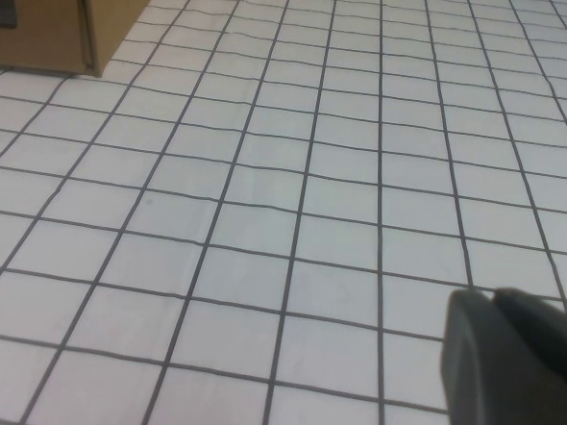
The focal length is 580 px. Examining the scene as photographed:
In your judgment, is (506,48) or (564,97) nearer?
(564,97)

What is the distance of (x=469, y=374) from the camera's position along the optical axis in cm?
10.0

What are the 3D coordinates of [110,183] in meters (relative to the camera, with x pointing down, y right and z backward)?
(-0.018, -0.105, -0.352)

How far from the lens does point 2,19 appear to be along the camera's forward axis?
0.417 meters

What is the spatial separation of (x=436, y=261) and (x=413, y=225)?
3.0 centimetres

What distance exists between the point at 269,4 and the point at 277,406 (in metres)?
0.453

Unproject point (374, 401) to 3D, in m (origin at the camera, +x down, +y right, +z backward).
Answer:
(0.081, 0.039, -0.251)

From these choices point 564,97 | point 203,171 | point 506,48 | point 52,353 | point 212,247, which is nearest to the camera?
point 52,353

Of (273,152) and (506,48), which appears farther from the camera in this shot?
(506,48)

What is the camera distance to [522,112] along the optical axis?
45.7 centimetres

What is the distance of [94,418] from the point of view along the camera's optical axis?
0.768 ft

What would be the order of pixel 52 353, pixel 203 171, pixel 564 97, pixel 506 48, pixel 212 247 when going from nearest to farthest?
pixel 52 353 < pixel 212 247 < pixel 203 171 < pixel 564 97 < pixel 506 48

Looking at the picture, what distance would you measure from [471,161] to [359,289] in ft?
0.501

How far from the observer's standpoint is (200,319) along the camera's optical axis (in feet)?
0.909

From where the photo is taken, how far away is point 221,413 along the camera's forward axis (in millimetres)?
240

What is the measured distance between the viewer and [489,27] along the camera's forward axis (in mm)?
584

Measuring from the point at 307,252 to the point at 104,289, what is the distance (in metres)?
0.108

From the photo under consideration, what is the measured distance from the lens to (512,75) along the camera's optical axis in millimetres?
507

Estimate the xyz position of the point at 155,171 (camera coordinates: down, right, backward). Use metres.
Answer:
(-0.026, -0.081, -0.364)

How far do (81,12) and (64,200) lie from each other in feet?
0.514

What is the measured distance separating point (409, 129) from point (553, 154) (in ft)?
0.325

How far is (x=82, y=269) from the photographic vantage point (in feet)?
0.970

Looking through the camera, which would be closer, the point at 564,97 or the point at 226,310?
the point at 226,310
